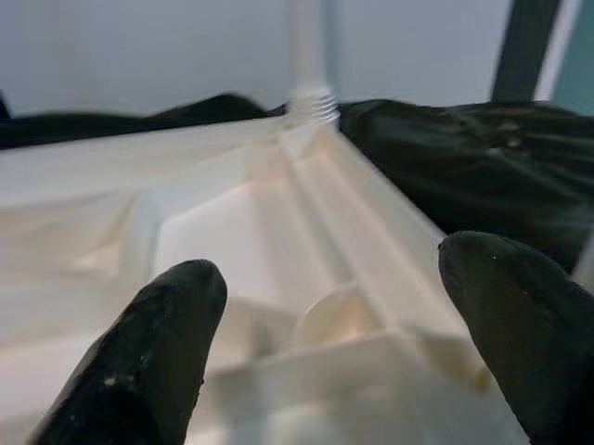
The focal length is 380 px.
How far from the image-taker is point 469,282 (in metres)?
0.090

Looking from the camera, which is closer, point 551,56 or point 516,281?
point 516,281

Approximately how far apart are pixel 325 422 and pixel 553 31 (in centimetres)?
60.4

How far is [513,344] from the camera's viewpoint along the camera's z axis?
0.074 metres

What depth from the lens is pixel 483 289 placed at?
8.4 centimetres

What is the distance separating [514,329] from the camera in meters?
0.073

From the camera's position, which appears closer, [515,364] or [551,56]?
[515,364]

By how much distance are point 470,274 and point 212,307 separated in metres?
0.064

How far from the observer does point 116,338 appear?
0.065m

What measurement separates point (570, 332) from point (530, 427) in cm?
2.3

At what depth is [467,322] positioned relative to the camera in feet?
0.306

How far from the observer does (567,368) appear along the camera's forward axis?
0.061 metres

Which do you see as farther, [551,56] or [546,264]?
[551,56]

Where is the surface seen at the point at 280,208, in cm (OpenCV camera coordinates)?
(-1.2, -0.7, 27.1)

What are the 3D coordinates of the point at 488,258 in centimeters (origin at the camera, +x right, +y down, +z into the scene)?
(4.2, 0.9, 8.3)

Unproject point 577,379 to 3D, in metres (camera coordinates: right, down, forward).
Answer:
(0.045, 0.026, 0.060)

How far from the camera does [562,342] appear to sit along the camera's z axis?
0.204 ft

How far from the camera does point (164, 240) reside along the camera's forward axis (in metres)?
0.245

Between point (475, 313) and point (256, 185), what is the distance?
0.767 ft

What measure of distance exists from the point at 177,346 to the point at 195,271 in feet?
0.080
